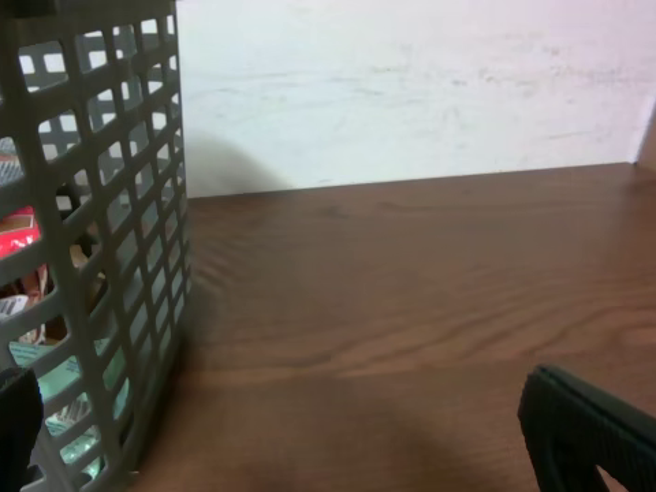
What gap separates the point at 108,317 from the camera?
19.4cm

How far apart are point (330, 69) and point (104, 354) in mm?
458

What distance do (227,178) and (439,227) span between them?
11.19 inches

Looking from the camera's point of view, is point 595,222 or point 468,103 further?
point 468,103

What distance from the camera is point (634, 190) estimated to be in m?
0.606

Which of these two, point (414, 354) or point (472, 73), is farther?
point (472, 73)

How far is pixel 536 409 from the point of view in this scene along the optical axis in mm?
92

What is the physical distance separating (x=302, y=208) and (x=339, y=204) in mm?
49

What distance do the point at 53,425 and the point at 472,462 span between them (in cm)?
23.0

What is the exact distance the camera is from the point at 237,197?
60.7 centimetres

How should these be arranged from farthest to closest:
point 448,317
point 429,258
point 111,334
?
1. point 429,258
2. point 448,317
3. point 111,334

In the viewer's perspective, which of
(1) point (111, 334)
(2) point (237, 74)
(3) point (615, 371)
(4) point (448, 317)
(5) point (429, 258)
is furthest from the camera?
(2) point (237, 74)

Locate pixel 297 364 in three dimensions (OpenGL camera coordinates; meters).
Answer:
(-0.024, -0.091, -0.340)

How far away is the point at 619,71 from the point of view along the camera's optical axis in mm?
615

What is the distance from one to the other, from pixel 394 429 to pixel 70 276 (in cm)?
22.1

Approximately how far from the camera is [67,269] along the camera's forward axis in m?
0.155

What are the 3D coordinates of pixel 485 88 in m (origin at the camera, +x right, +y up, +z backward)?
(0.203, 0.205, -0.595)

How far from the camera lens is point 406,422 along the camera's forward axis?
296 mm

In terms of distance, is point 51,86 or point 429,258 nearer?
point 51,86

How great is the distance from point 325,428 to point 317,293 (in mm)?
149

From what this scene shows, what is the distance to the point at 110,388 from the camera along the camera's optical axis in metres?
0.201

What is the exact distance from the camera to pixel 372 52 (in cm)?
54.7

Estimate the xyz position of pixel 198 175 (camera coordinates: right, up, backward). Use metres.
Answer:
(-0.177, 0.096, -0.590)
